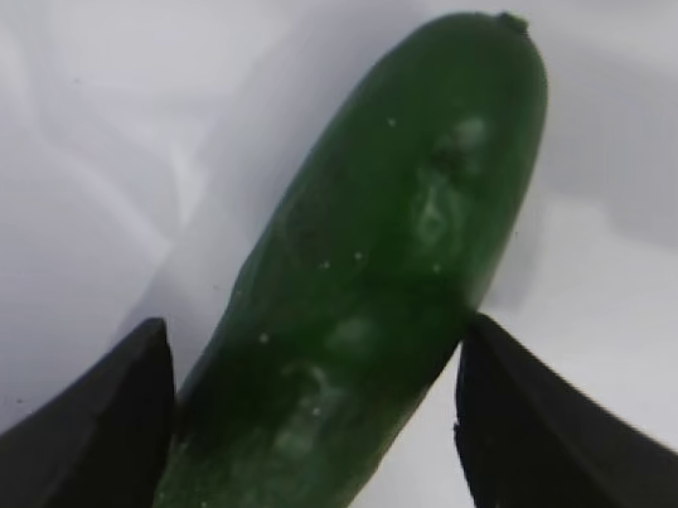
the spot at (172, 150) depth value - 5.6 inches
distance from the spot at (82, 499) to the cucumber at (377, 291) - 1.9 inches
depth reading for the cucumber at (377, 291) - 3.7 inches
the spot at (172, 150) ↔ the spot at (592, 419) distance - 4.1 inches
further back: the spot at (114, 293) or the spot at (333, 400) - The spot at (114, 293)
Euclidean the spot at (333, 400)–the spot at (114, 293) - 3.6 inches
